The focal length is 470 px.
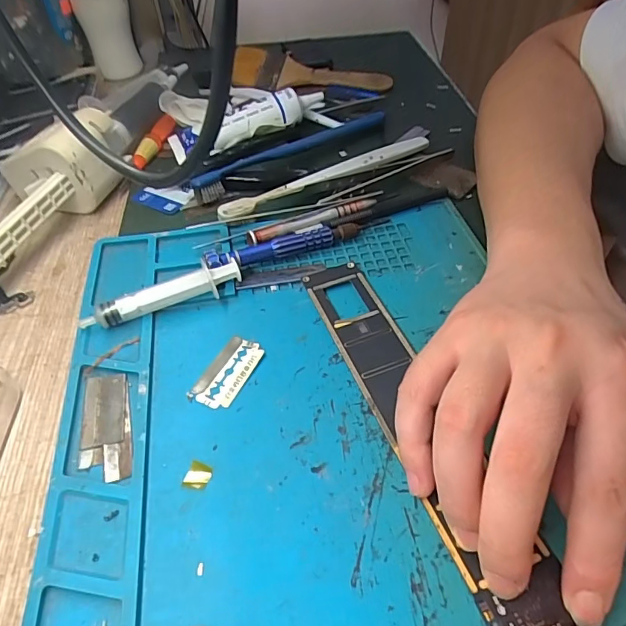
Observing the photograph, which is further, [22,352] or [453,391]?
[22,352]

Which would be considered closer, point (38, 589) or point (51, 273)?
point (38, 589)

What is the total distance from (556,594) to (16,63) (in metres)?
0.576

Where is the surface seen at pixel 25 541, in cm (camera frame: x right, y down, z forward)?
(-12.0, 9.5, 19.7)

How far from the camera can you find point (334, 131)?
0.391 metres

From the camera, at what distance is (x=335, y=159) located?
39.7 centimetres

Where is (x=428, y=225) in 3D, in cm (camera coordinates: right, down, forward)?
(7.9, -6.0, 32.4)

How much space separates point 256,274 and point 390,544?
17.0cm

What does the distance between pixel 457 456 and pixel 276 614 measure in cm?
8.8

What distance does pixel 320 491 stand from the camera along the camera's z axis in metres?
0.203

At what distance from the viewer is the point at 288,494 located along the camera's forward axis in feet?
0.664

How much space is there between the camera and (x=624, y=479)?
0.161 meters

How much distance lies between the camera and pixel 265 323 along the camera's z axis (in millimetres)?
267

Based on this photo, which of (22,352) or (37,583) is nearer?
(37,583)

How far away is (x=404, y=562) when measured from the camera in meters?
0.184

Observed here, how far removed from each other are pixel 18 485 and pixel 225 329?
12.0 centimetres

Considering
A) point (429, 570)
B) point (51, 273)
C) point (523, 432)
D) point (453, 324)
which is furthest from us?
point (51, 273)

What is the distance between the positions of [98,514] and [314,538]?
9.0cm

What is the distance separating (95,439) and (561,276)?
22.7 centimetres

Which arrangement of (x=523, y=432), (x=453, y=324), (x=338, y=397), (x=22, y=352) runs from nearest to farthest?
(x=523, y=432)
(x=453, y=324)
(x=338, y=397)
(x=22, y=352)

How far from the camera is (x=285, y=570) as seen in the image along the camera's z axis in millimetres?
183

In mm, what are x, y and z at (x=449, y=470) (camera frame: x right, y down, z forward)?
(49, 56, 170)

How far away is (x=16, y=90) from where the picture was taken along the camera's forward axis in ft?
1.534
